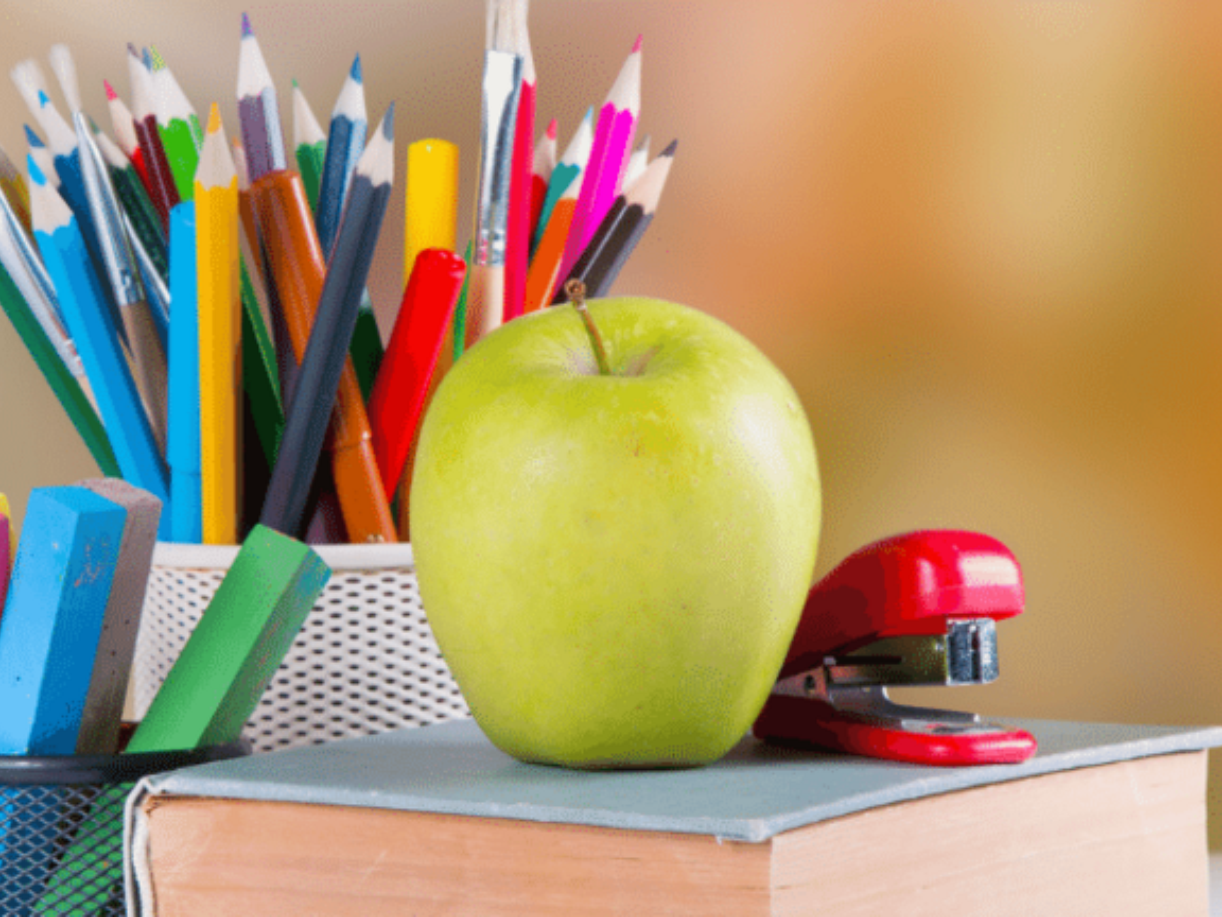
How much is the width of the black pencil at 332,336?
0.7cm wide.
What's the distance to the black pencil at 332,336 from the camera position?
It's 38.4cm away.
Can you tell me whether the green apple at 616,531 or the blue pencil at 96,342 is closer to the camera?
That would be the green apple.
How wide does the blue pencil at 96,342 measure?
I'd put it at 0.7cm.
Planning a pinch grasp: is the green apple at 616,531 narrower than the 14cm finger gap? Return a boolean.
true
How wide should I open the fingers to get around the yellow pencil at 217,327?
Around 0.7cm, I'd say.
